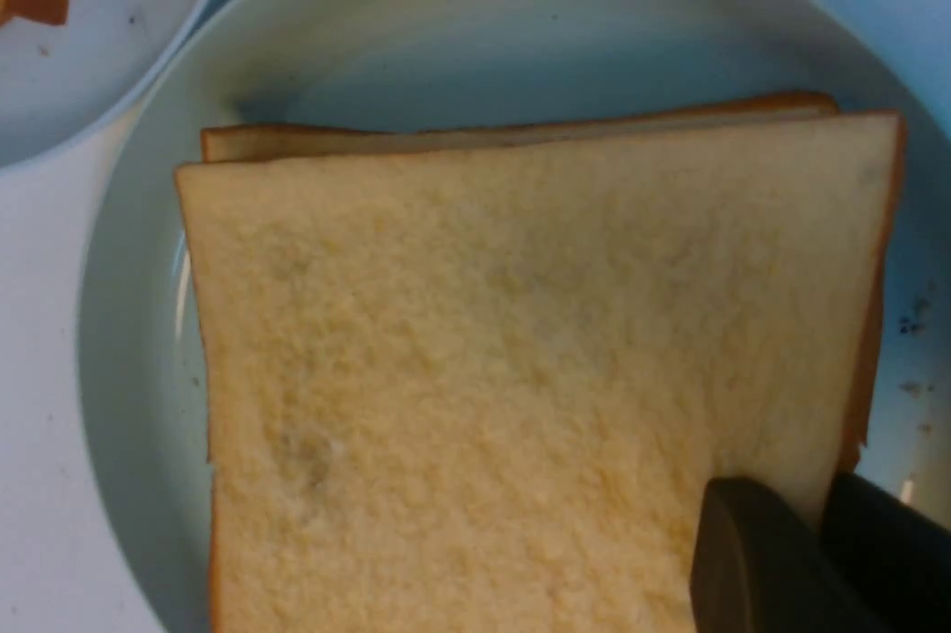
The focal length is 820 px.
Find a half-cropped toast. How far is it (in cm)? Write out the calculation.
Pixel: (535, 332)
Opposite edges: (210, 424), (858, 376)
Apparent size = √((858 - 210)² + (424 - 376)²) = 650 px
Physical size ≈ 10.6 cm
Depth = focal length × physical size / apparent size = 820 × 10.6 / 650 = 13.4 cm
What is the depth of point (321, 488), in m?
0.142
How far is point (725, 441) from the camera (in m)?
0.116
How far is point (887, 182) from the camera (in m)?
0.107
